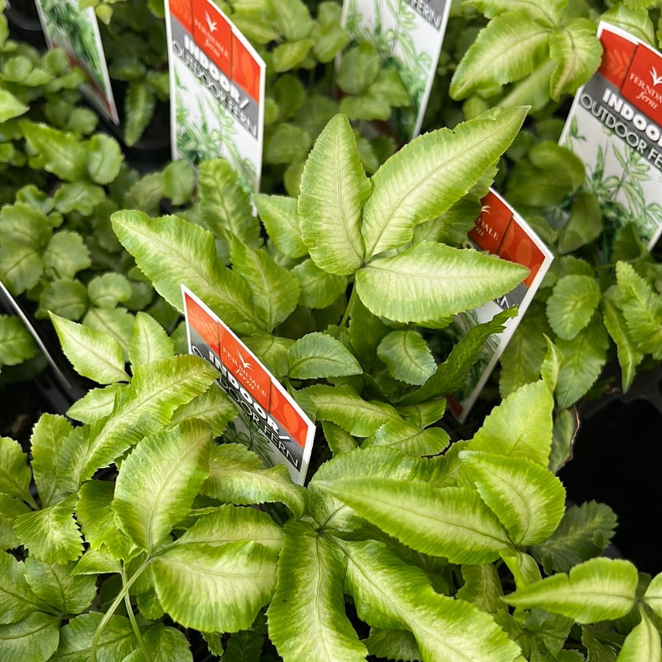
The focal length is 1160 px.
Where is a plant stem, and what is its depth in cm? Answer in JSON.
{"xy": [346, 312], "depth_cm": 53.4}
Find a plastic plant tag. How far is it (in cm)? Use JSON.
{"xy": [510, 248], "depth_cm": 53.4}
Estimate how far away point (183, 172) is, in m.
0.657
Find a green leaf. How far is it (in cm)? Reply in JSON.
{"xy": [425, 516], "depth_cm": 43.3}
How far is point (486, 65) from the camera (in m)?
0.573
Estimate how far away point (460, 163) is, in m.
0.482
